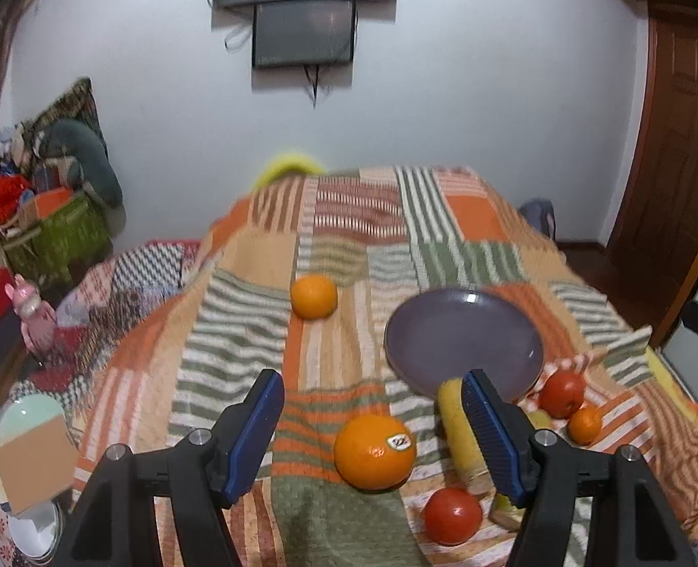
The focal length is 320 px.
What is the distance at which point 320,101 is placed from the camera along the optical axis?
116.4 cm

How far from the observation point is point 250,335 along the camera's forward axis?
0.371 m

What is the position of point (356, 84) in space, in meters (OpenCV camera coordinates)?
(0.018, -0.837, 1.139)

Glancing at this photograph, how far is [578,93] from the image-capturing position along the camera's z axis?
1176 mm

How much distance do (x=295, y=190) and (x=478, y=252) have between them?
36.7 centimetres

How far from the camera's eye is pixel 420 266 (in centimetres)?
51.5

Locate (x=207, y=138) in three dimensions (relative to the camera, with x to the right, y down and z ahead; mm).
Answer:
(-626, -628, 1170)

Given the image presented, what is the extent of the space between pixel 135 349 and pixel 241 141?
116.4 centimetres

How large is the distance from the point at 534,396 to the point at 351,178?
557 millimetres

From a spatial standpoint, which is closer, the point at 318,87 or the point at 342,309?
the point at 342,309

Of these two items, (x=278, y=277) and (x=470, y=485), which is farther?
(x=278, y=277)

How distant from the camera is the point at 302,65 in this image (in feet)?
3.378

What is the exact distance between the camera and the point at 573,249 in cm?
182.1

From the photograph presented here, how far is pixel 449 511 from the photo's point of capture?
0.549 ft

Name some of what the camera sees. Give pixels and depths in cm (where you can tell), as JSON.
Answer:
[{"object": "door", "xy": [681, 157]}, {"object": "red tomato", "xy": [451, 516], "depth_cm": 16.4}, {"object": "green basket", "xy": [58, 239]}, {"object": "purple plate", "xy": [463, 342], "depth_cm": 36.2}, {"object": "small tangerine", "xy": [584, 425], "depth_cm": 21.5}, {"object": "patchwork cloth", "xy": [230, 331], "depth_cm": 35.6}]

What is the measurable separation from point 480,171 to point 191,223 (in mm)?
1452

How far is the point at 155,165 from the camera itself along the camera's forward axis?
1177mm

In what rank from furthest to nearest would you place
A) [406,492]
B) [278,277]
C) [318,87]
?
[318,87] > [278,277] > [406,492]
